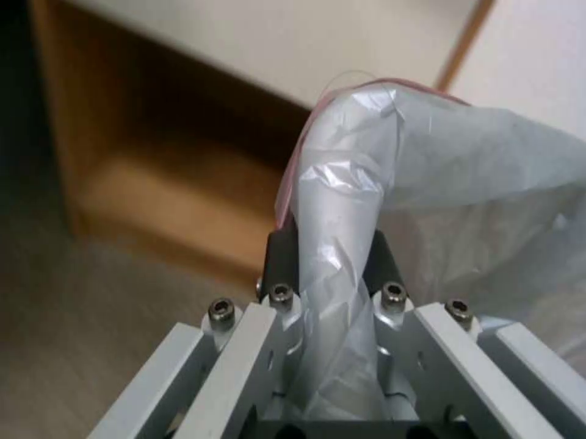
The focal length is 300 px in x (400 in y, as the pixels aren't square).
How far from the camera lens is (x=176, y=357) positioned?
0.079 meters

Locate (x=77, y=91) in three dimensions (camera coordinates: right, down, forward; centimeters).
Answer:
(-24.8, -10.9, 33.9)

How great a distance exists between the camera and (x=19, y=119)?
469mm

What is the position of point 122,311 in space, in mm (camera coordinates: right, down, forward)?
(-233, 95, 404)

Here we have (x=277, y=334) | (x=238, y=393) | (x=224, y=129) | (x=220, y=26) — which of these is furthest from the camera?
(x=224, y=129)

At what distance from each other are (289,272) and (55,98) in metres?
0.339

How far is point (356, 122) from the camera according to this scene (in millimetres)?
119

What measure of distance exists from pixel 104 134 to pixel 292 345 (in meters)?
0.439

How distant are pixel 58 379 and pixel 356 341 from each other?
397 millimetres

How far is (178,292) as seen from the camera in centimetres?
44.5

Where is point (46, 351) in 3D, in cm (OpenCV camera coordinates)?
(-29.3, 11.8, 35.0)

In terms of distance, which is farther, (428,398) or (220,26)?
(220,26)

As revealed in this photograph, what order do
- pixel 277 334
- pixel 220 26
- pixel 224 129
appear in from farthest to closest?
pixel 224 129 > pixel 220 26 > pixel 277 334

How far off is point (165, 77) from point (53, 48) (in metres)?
0.311

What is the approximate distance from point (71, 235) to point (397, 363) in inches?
19.10

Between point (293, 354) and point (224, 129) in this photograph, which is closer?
point (293, 354)

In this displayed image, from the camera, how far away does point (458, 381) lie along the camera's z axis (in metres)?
0.070

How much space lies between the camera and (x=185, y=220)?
0.441 meters

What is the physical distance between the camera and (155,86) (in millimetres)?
563

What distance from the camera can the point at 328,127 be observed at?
0.119 metres

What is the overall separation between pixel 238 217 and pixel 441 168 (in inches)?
14.84

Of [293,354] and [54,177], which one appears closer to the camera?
[293,354]

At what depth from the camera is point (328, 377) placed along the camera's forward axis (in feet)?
0.304
